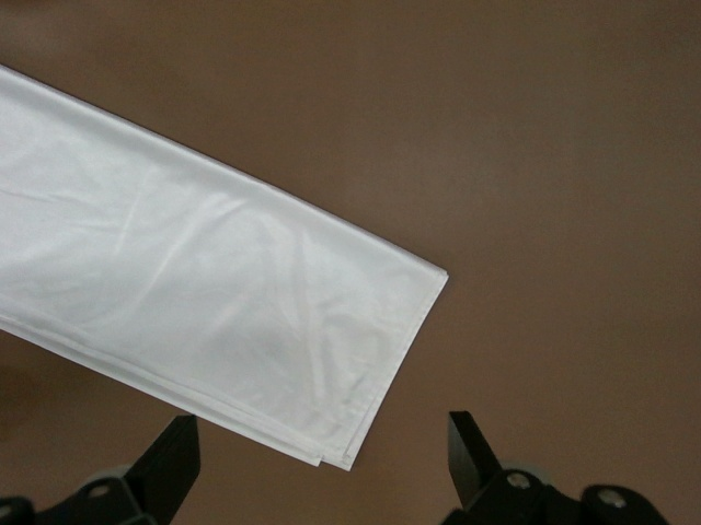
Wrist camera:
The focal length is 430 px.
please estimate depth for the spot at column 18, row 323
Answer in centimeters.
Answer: Close to 62.1 cm.
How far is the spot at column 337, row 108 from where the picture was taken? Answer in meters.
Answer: It's 0.598 m away.
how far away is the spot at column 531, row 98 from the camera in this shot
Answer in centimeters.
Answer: Estimated at 59.5 cm.
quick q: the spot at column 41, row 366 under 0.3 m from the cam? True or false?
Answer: False
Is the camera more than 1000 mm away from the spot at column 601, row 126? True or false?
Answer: False
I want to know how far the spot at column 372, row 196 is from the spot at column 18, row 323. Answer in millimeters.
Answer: roughly 556 mm
